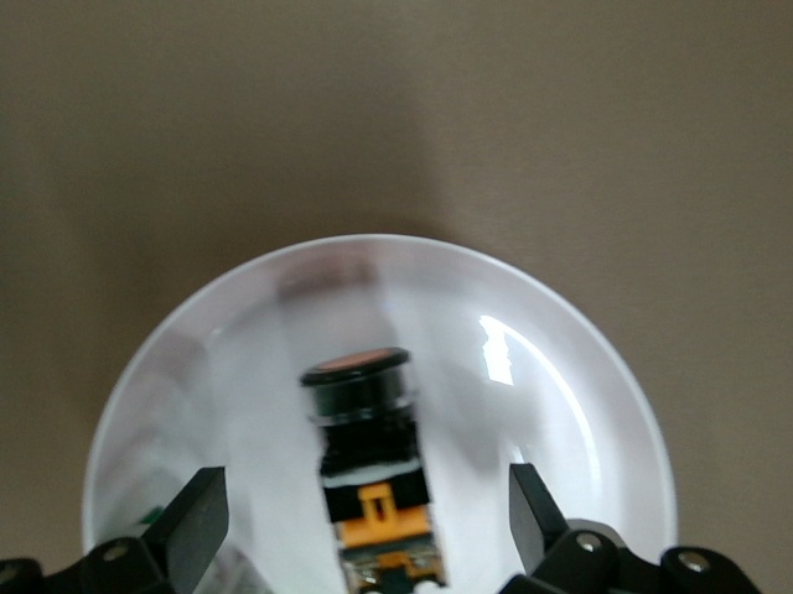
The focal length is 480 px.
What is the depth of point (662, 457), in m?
0.151
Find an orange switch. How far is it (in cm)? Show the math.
Position in the image: (373, 470)
Endpoints: (320, 485), (423, 466)
Size in pixels = √((423 − 320)² + (485 − 466)²) = 105 px
True size ≈ 2.9 cm
Distance = focal length × true size ÷ size in pixels = 480 × 2.9 ÷ 105 = 13.3 cm
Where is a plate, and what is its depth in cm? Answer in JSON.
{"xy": [558, 335], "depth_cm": 15.3}
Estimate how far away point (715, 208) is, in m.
0.162
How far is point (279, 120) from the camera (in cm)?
16.2
